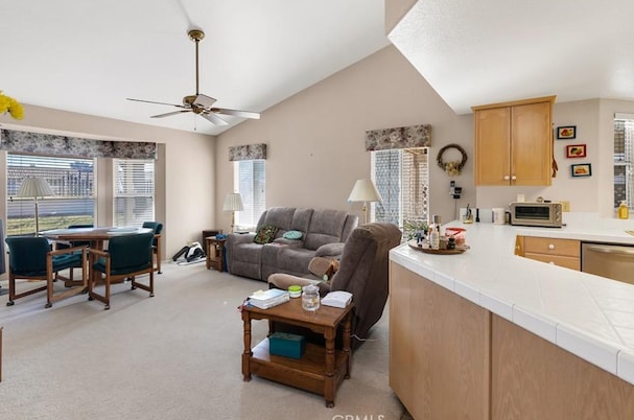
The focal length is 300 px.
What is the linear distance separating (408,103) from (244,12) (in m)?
2.43

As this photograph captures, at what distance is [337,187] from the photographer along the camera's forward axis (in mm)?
4981

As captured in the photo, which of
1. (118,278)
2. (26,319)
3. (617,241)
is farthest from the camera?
(118,278)

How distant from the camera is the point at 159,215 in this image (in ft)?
18.9

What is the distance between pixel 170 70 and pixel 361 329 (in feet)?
12.5

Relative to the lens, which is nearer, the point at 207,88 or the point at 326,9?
the point at 326,9

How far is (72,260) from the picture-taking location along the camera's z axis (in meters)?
3.89

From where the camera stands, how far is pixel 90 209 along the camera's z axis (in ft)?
17.9

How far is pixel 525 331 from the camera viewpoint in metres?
1.04

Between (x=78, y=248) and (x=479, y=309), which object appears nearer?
(x=479, y=309)

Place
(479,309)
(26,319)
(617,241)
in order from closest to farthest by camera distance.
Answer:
(479,309) → (617,241) → (26,319)

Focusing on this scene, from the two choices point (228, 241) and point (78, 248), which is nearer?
point (78, 248)

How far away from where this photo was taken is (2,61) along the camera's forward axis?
3.16 metres

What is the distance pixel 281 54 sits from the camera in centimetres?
404

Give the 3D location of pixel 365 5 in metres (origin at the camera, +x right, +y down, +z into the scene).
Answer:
(0.53, -2.27, 3.38)

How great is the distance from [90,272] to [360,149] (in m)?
4.02

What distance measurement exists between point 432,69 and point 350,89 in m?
2.58

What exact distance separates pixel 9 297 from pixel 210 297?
90.5 inches

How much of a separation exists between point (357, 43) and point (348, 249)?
3239 millimetres

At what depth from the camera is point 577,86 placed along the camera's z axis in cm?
268

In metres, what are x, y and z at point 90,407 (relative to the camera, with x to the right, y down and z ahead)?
(-1.42, 1.24, 1.91)

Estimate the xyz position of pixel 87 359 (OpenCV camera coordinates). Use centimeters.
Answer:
(-185, 121, 245)

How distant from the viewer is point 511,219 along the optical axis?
3145 millimetres
